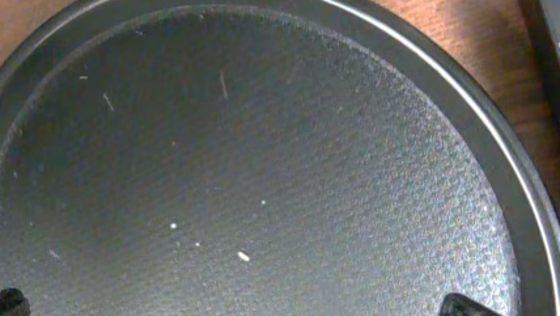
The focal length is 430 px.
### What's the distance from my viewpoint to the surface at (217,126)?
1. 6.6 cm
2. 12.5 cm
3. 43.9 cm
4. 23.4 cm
4.

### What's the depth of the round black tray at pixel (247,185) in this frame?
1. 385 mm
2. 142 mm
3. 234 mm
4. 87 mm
3.

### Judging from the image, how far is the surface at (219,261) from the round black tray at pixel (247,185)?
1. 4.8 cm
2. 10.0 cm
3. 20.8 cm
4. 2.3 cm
1.

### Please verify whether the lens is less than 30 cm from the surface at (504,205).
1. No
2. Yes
2.

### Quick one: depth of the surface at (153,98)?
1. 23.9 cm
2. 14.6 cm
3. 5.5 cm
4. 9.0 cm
1.

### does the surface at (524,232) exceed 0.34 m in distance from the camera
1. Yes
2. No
2.

